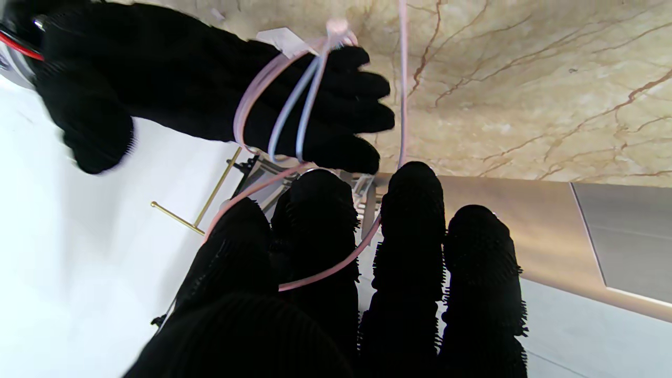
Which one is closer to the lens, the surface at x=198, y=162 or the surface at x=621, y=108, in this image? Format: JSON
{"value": "surface at x=621, y=108"}
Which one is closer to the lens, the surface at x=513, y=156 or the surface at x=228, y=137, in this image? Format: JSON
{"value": "surface at x=228, y=137"}
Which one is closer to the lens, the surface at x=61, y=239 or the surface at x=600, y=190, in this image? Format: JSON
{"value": "surface at x=600, y=190"}
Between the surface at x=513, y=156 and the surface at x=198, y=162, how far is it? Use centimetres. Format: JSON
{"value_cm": 147.2}
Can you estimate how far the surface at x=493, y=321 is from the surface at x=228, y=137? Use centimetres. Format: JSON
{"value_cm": 14.2}
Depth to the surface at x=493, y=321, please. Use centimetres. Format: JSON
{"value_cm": 8.6}
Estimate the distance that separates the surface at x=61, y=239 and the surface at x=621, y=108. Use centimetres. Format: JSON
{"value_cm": 175.1}
